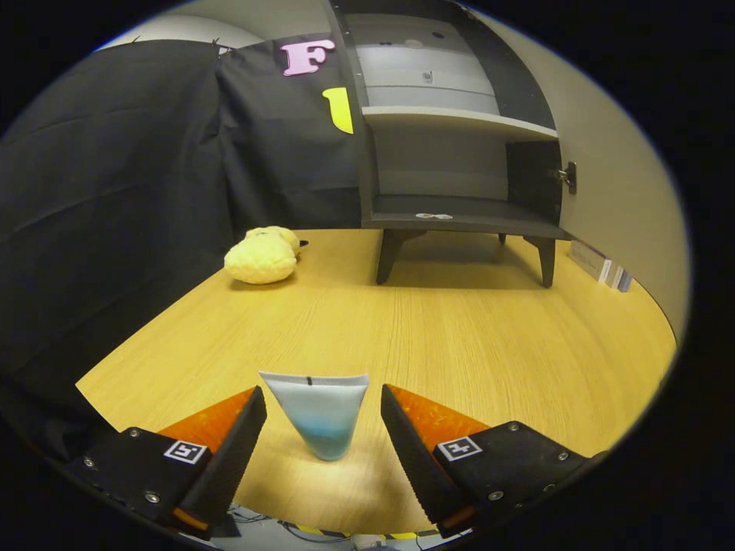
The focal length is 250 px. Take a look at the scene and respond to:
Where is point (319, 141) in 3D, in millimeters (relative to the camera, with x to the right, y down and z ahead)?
(-144, -540, 746)

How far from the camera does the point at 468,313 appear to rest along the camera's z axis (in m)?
0.330

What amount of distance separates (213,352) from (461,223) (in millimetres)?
397

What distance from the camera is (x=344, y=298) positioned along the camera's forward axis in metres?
0.373

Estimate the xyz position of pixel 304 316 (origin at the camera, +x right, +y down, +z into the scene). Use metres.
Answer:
(-0.086, 0.064, 0.331)

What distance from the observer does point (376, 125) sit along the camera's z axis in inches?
14.24

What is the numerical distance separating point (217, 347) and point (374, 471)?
0.251 metres

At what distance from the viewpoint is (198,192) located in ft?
2.246

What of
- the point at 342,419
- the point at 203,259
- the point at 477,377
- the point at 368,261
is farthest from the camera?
the point at 203,259

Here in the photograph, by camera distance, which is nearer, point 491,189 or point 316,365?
point 316,365

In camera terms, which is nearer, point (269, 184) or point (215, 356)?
point (215, 356)

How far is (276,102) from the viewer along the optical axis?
67.5 cm

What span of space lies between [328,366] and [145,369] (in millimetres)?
252

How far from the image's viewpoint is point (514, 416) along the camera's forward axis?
0.171 meters

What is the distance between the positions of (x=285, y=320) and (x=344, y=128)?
2.595 ft

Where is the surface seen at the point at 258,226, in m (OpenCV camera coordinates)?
(-0.398, -0.216, 0.853)

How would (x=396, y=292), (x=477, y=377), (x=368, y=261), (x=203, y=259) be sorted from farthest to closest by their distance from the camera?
(x=203, y=259) > (x=368, y=261) > (x=396, y=292) > (x=477, y=377)

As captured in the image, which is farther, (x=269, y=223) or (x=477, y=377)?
(x=269, y=223)

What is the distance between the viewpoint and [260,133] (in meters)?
0.710

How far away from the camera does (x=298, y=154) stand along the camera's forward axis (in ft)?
2.488

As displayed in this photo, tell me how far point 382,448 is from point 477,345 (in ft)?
0.569

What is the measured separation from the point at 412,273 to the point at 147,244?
2.433 ft

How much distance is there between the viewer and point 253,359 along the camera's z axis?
25.2cm
